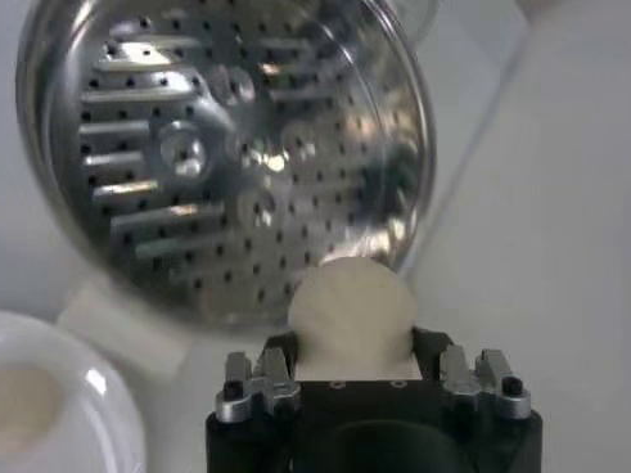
**Estimate depth: the surface at <25, 196>. Spell it out.**
forty-three centimetres

**Nearer to camera: the surface at <177, 202>, or the surface at <124, 387>?**
the surface at <177, 202>

**Is the surface at <34, 197> in front of the surface at <222, 95>, as seen from the camera?**
no

**The surface at <131, 261> closer than 50 centimetres to the lens?**
yes

**How much distance separates the camera from the surface at <179, 212>? Spell it out.**
thirty-four centimetres

